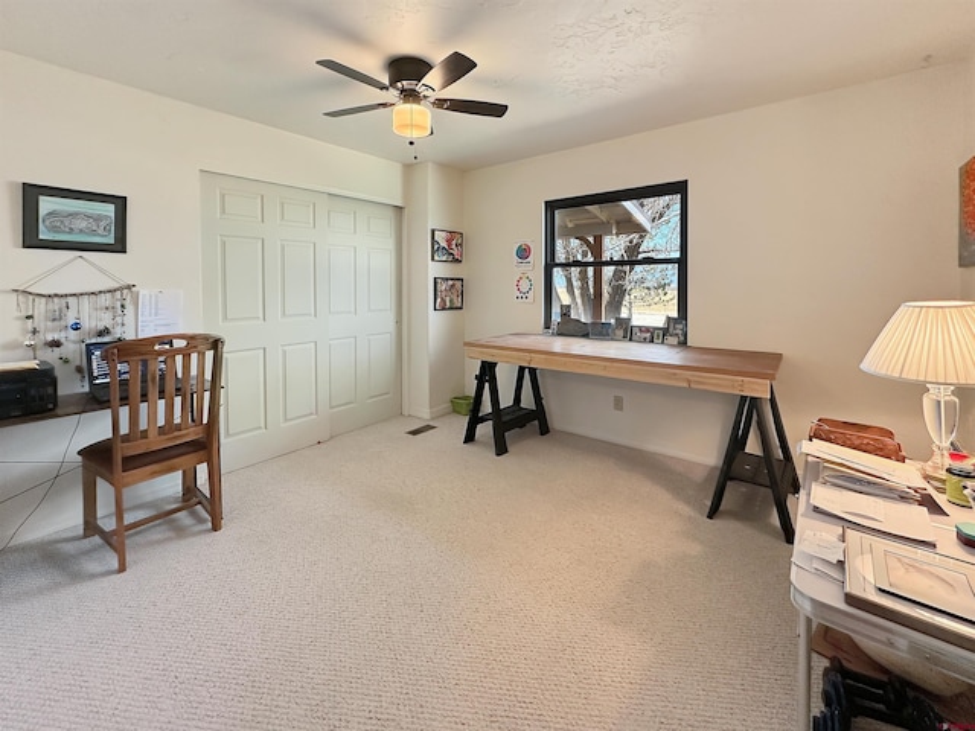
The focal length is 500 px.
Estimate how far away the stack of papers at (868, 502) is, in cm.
142.9
